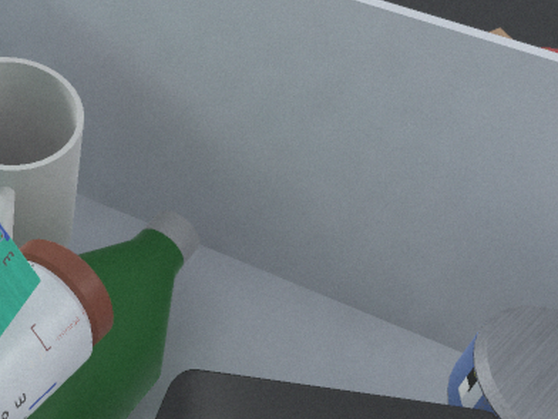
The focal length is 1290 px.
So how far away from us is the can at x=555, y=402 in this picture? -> 52 cm
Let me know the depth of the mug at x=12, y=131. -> 69 cm
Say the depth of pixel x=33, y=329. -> 55 cm
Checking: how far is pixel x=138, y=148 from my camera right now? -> 74 cm
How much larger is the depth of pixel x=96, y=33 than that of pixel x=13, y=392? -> 15 cm
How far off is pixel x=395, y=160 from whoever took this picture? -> 62 cm
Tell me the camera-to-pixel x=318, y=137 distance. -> 65 cm
